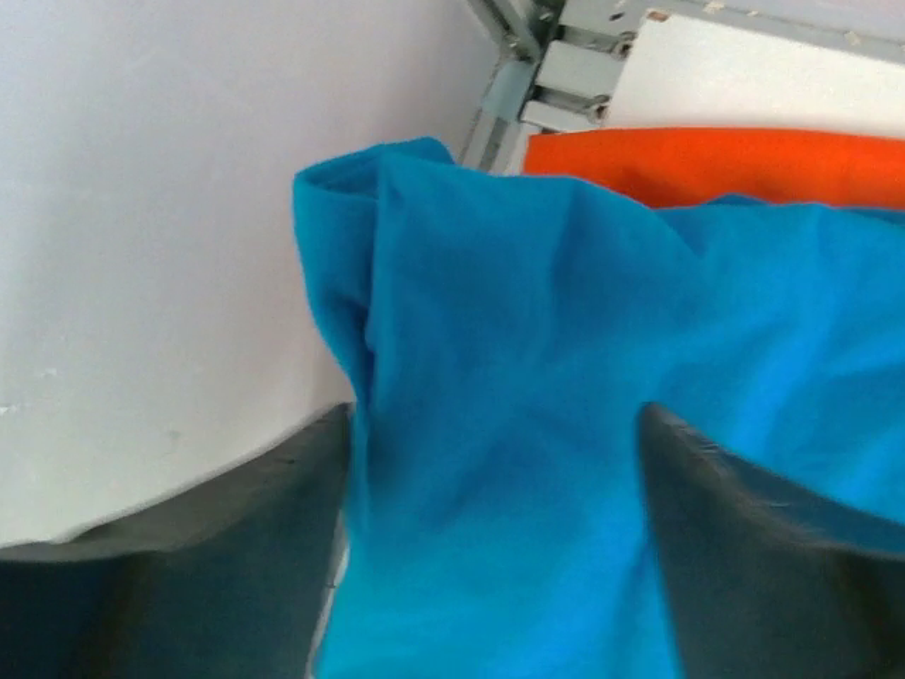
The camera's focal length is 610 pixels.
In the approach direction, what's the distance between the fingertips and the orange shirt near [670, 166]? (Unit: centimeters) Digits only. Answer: 12.2
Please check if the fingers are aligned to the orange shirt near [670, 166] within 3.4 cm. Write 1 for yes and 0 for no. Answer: 0
